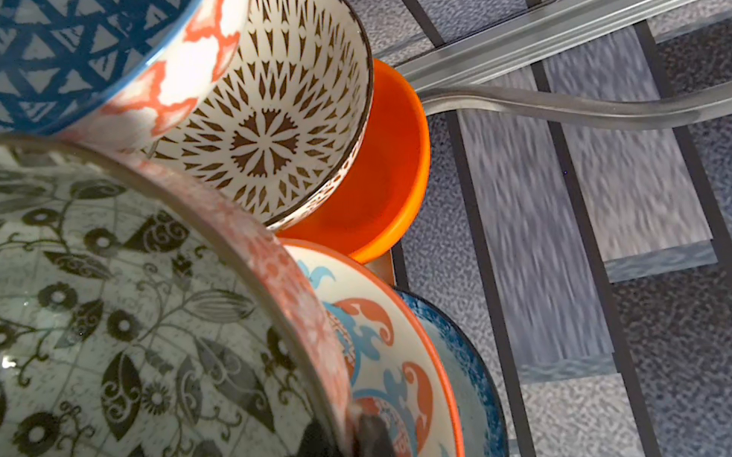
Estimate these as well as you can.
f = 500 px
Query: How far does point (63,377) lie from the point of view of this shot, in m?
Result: 0.121
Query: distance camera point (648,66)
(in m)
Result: 0.447
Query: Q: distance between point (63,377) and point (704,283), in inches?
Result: 17.7
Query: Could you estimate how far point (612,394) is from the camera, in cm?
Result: 43.8
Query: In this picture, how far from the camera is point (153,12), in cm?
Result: 16.9
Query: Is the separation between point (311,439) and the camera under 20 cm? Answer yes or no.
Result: Yes.
